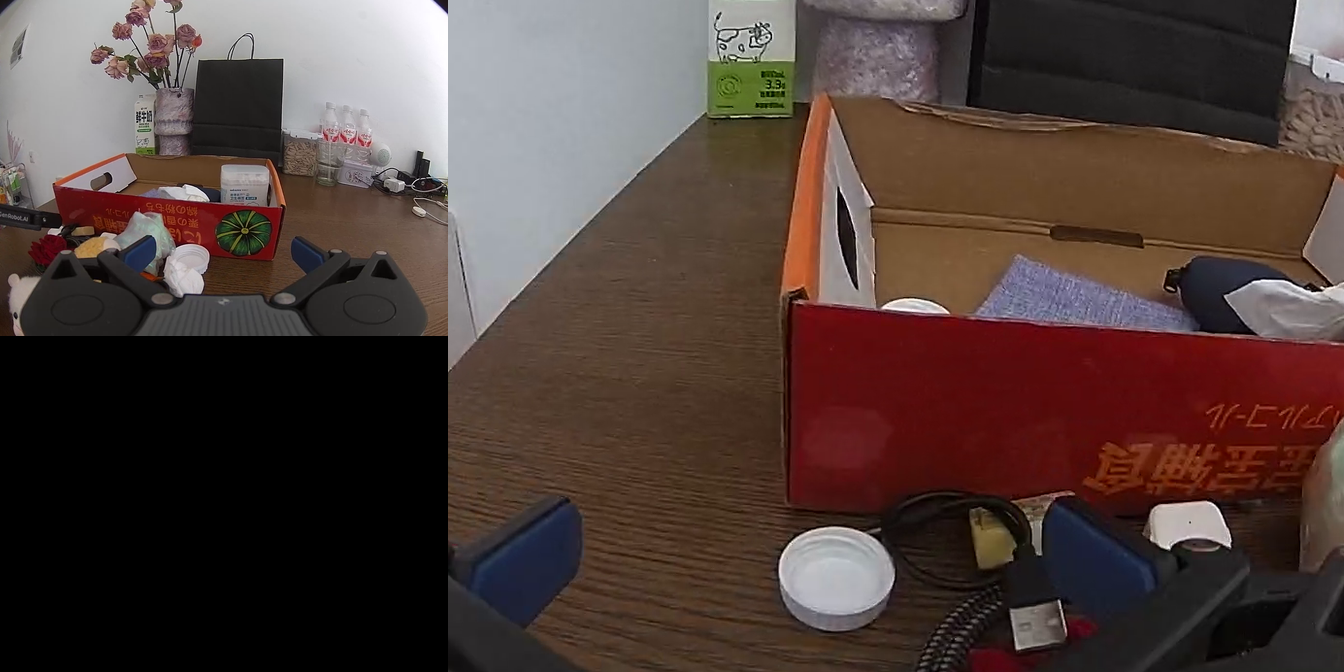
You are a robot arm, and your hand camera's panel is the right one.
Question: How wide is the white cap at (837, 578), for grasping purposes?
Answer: ~3.0 cm.

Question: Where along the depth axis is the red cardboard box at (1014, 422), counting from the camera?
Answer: ~18.4 cm.

